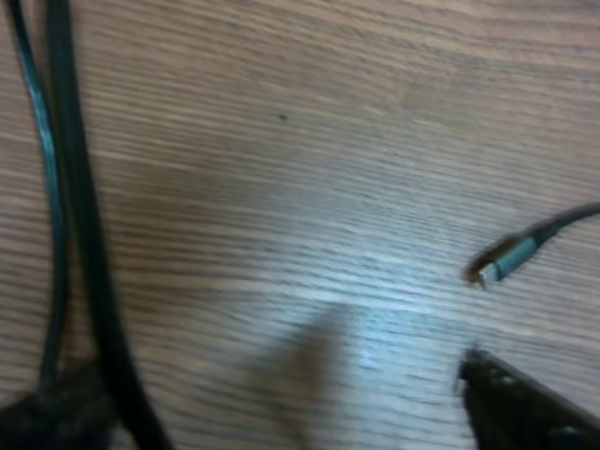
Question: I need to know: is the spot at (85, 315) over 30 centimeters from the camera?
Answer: No

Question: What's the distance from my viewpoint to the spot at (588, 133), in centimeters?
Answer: Somewhere near 18.8 centimeters.

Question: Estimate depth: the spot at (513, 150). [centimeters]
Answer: Somewhere near 18.2 centimeters.

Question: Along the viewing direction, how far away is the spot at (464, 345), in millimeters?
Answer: Roughly 163 millimeters from the viewpoint.

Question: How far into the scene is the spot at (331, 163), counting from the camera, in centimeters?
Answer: It's about 17.1 centimeters away.

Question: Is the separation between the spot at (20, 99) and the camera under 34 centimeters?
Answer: Yes

